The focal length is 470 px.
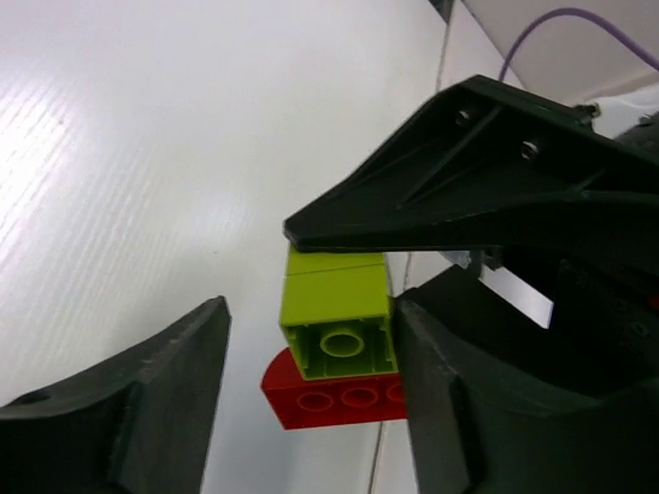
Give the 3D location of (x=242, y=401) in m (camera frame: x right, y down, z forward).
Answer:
(-0.059, 0.105, 0.318)

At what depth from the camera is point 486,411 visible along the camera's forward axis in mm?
64

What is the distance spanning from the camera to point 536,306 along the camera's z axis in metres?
0.649

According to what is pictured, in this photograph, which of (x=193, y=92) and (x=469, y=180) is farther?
(x=193, y=92)

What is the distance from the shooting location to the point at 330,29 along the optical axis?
18.30 inches

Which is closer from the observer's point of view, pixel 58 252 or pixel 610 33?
pixel 58 252

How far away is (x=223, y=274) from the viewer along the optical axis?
0.328 meters

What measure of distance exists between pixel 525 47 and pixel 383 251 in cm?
69.8

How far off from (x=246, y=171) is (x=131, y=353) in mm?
274

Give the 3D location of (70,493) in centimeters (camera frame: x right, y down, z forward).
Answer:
(-3.4, 3.2, 6.1)

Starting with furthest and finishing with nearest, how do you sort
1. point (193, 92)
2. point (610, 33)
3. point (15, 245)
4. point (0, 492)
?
point (610, 33) > point (193, 92) > point (15, 245) > point (0, 492)

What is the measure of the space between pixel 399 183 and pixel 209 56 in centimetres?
25.9

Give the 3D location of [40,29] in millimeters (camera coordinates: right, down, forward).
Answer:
(-170, -128, 275)

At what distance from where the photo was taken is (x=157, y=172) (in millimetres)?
309

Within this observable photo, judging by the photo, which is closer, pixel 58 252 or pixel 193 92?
pixel 58 252

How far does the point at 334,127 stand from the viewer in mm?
440

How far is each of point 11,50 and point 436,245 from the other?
0.266 meters

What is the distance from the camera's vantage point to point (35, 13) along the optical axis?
27.6 centimetres

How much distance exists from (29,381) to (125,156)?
0.141m

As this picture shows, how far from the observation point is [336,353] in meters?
0.147

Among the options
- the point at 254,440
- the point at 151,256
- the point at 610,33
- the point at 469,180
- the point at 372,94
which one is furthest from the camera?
the point at 610,33

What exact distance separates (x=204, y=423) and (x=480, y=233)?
0.092m

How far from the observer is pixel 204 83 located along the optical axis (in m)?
0.348
